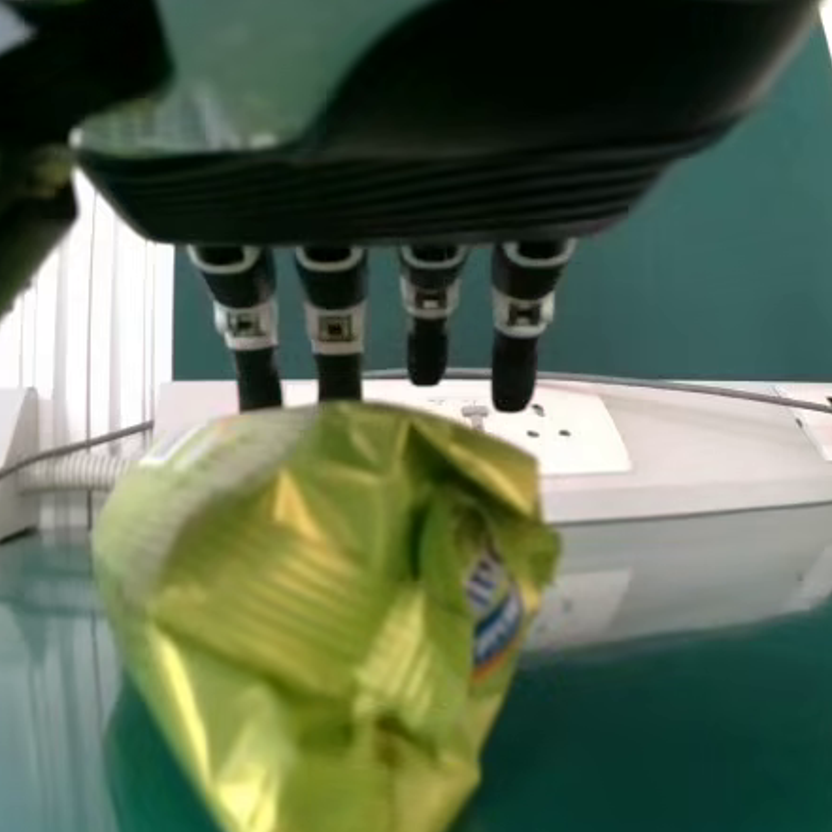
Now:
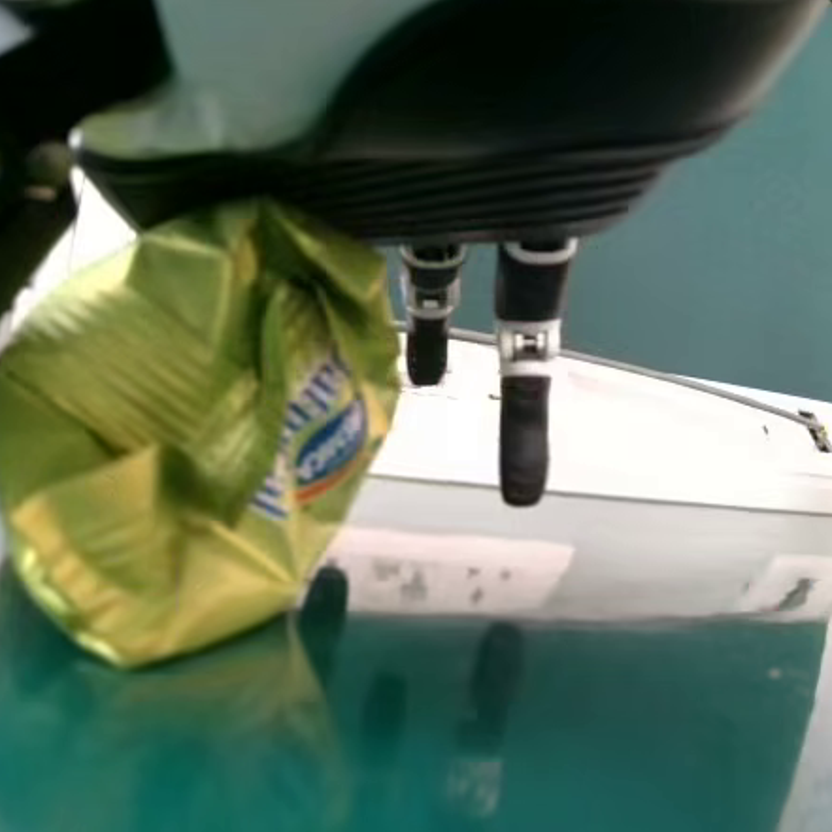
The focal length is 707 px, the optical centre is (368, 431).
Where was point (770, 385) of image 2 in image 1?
[794, 374]
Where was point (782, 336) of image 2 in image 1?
[799, 325]
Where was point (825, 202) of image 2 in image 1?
[822, 183]
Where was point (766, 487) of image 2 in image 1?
[810, 482]
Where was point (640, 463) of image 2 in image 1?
[685, 479]
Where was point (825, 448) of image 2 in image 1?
out of view
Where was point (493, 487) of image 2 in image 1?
hidden
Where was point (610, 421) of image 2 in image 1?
[649, 441]
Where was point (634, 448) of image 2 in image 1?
[677, 464]
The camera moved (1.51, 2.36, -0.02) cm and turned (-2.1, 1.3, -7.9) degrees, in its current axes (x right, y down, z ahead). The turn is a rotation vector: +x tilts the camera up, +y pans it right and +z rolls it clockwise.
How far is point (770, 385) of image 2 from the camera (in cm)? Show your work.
In image 1: (794, 374)
Lens distortion: too large to triangulate
Estimated depth ≈ 61.6 cm
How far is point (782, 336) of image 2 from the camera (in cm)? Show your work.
In image 1: (799, 325)
Lens distortion: too large to triangulate
Estimated depth ≈ 61.8 cm
